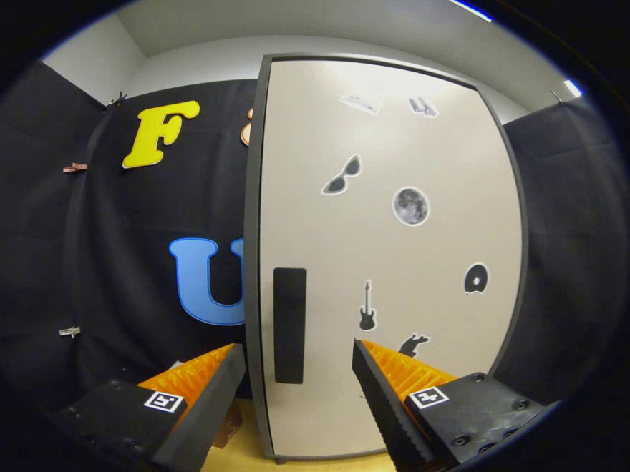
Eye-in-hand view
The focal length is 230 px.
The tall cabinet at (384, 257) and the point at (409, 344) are 12.5 centimetres apart.
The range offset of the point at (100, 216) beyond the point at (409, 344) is 37.2 centimetres.
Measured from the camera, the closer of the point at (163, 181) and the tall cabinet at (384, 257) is the tall cabinet at (384, 257).
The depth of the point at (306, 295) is 22.6 centimetres.
